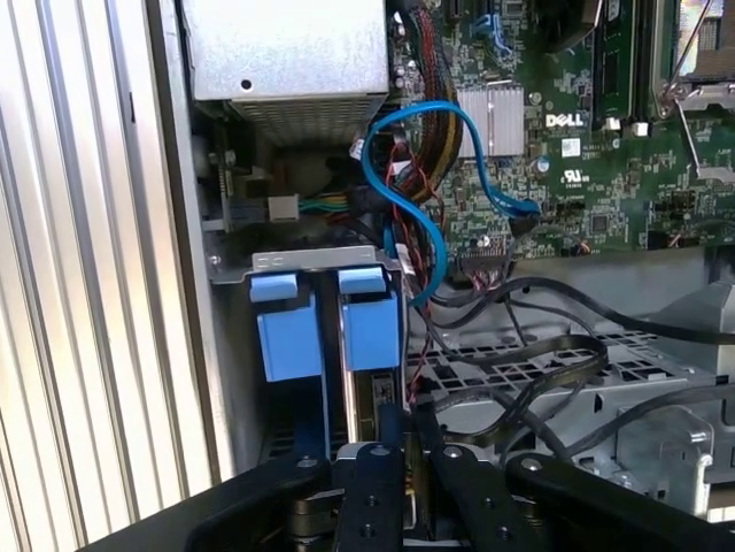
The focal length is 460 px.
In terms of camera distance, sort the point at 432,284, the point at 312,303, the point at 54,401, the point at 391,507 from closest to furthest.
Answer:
the point at 391,507 → the point at 312,303 → the point at 432,284 → the point at 54,401

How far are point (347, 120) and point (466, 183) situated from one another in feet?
0.428

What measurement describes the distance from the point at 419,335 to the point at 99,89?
0.262 metres

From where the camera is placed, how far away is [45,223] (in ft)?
0.958

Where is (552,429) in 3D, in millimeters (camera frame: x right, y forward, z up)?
(103, 251, -82)

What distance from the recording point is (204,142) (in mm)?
160

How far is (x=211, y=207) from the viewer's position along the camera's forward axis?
0.165 m

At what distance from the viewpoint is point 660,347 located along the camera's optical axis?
29.2cm

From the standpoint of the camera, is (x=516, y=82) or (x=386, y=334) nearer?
(x=386, y=334)

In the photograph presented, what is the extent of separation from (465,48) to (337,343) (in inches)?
8.36

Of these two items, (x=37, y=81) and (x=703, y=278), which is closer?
(x=37, y=81)

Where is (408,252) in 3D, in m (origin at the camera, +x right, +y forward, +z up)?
(0.023, 0.250, 0.016)

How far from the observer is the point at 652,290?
1.132ft

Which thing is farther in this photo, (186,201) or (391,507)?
(186,201)

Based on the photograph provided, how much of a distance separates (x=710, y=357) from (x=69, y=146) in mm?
409

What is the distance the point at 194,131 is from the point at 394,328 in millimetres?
97

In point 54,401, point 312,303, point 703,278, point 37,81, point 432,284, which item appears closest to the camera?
point 312,303

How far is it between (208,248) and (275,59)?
65 mm

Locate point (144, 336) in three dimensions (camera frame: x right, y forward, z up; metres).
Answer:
(-0.153, 0.312, -0.037)

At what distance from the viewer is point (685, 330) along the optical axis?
0.266 m

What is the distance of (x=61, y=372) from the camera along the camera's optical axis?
1.013ft

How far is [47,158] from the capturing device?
28.6 cm

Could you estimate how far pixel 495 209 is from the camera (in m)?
0.309
